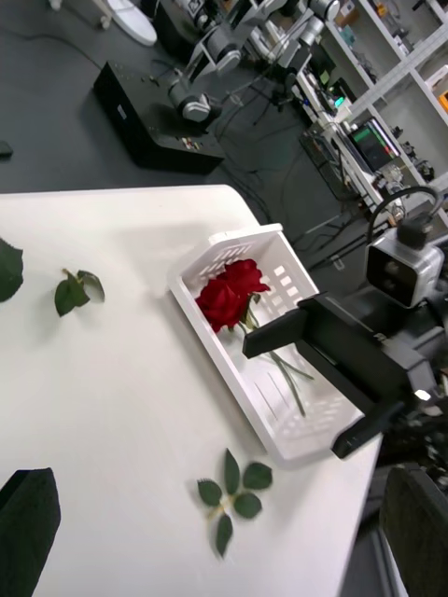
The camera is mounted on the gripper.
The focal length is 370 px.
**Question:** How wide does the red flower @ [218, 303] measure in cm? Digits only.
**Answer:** 7.5

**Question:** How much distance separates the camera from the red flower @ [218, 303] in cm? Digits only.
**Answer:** 56.7

